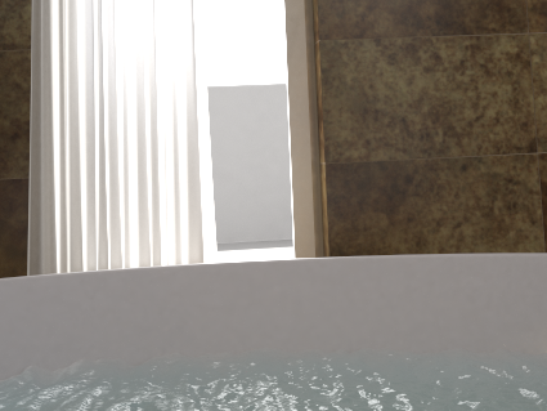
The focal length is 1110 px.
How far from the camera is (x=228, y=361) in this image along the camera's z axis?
68.1 inches

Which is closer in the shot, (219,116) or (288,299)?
(288,299)

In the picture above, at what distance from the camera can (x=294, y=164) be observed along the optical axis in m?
3.33

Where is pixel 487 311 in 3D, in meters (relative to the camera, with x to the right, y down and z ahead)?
(0.32, 0.16, 1.73)

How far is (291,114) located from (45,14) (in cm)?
77

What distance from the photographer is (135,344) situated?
1.79 meters

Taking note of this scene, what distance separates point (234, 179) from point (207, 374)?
415 cm

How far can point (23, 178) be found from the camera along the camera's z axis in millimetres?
3170

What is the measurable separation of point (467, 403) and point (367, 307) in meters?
0.45

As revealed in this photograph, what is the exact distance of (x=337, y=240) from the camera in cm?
325

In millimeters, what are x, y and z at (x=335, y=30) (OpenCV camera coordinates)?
(180, -508, 3226)

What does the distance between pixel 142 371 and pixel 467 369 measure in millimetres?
454

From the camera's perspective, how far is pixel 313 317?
5.93ft

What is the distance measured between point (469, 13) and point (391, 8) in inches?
9.3

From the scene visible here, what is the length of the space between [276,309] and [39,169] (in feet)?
4.83

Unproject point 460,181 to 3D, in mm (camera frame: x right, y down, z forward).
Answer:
(545, -72, 3272)

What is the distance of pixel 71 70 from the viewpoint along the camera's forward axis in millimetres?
3115

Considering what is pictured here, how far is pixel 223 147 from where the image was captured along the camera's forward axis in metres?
5.79

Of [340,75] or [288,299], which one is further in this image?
[340,75]

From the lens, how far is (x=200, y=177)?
3.16 metres

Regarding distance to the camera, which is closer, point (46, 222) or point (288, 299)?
point (288, 299)

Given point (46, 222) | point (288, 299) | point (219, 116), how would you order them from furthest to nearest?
1. point (219, 116)
2. point (46, 222)
3. point (288, 299)

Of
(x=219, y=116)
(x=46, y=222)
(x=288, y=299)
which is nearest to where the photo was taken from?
(x=288, y=299)
